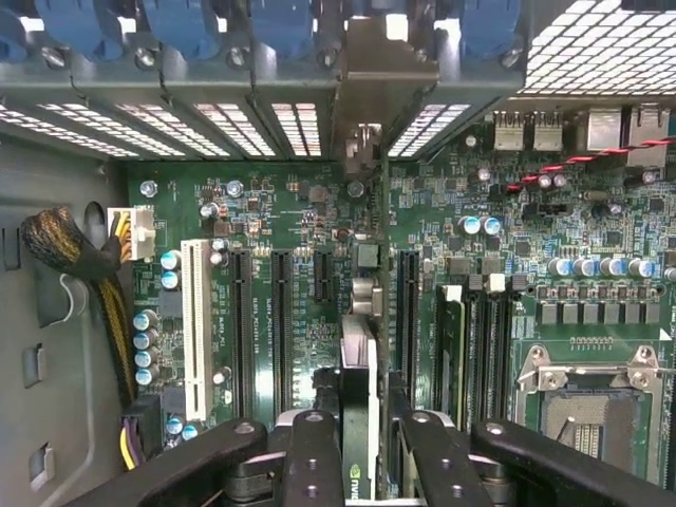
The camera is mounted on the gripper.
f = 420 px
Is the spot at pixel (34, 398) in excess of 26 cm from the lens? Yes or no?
no
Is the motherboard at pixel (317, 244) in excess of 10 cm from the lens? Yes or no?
yes
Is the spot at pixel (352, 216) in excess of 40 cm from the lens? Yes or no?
no
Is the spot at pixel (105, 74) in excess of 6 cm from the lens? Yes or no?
yes
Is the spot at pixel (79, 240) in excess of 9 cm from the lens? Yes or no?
yes
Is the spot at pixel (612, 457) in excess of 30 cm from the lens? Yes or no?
no
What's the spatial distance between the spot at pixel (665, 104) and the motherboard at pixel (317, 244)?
16.0 cm
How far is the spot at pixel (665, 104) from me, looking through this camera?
17.0 cm
